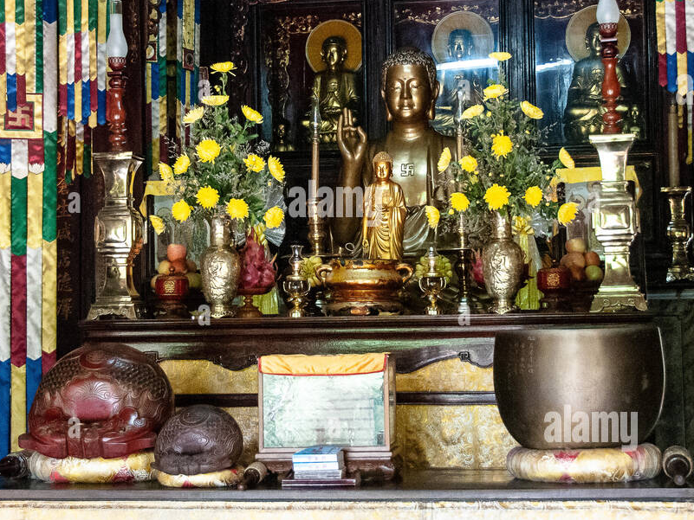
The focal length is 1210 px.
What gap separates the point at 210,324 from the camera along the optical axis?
14.0 ft

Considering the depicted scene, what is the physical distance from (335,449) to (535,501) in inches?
22.8

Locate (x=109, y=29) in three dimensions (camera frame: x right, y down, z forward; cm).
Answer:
(-93, -91, 473)

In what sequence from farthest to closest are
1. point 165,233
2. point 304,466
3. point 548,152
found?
1. point 548,152
2. point 165,233
3. point 304,466

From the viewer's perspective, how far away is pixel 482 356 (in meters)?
4.06

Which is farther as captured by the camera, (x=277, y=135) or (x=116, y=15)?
(x=277, y=135)

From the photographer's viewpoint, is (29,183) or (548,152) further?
(548,152)

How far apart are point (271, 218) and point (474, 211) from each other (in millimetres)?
788

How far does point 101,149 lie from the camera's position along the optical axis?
5339 mm

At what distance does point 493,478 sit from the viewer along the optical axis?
3530 mm

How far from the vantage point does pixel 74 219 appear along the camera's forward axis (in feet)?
19.0

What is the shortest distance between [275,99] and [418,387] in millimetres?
3230

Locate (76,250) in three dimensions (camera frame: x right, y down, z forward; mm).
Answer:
(-1294, -46, 5773)

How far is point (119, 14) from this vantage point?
4971 mm

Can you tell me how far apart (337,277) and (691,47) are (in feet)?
5.06

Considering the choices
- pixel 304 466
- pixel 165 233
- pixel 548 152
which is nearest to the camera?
pixel 304 466

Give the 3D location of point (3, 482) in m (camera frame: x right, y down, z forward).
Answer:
(-1.01, 0.65, 3.55)

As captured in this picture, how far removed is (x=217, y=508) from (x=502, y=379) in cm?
89

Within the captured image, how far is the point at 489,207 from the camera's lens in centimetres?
449

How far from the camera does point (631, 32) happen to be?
6.62 metres

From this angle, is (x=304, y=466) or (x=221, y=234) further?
(x=221, y=234)

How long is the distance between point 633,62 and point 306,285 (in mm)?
2954

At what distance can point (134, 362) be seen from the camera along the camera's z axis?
358 cm
